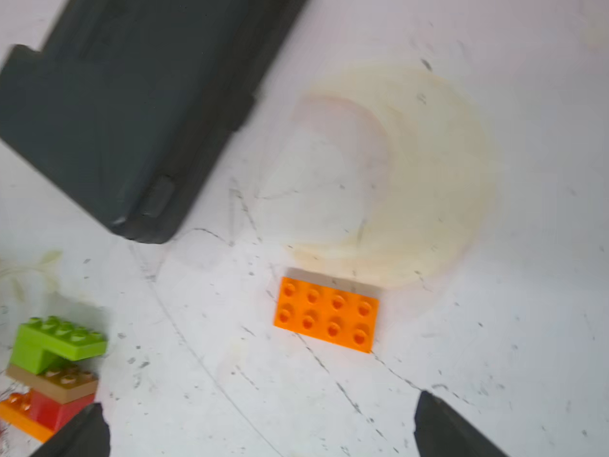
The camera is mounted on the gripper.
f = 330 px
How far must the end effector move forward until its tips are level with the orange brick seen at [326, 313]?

The orange brick seen at [326, 313]: 0.103 metres.

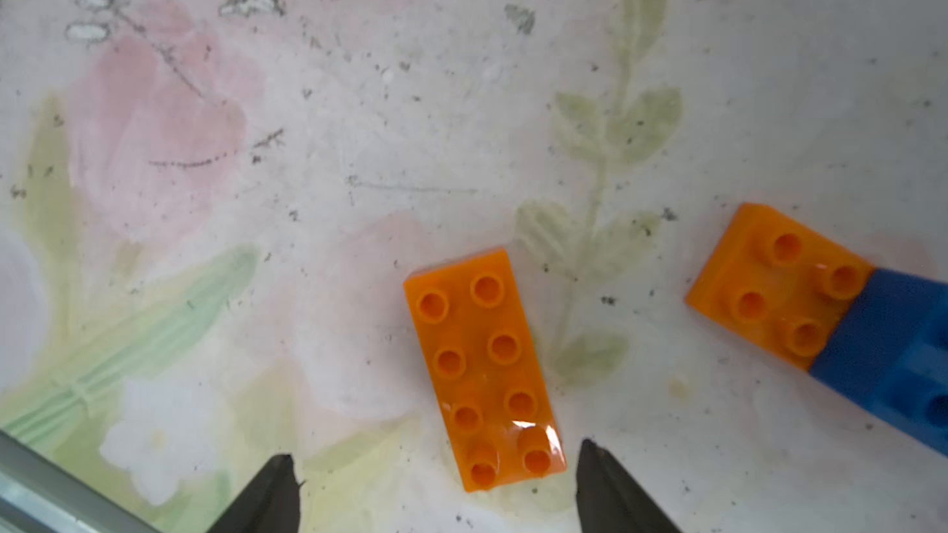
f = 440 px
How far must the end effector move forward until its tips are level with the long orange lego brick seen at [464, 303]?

The long orange lego brick seen at [464, 303]: 0.039 metres.

